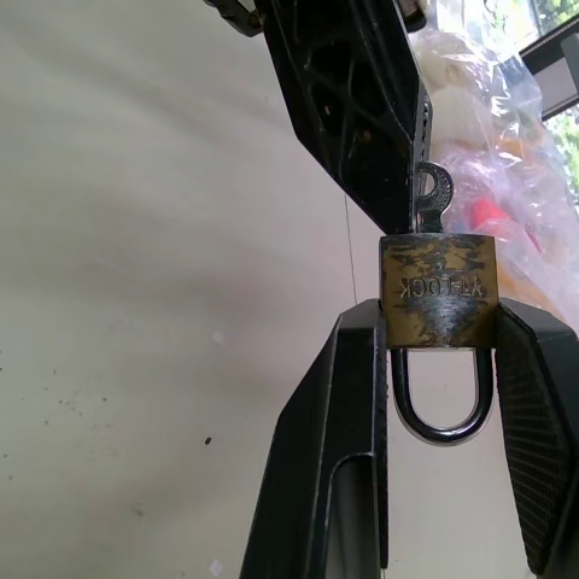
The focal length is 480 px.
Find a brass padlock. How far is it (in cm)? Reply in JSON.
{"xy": [438, 276], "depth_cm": 10.0}
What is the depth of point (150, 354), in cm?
19.6
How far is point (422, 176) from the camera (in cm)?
11.0
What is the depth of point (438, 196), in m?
0.11
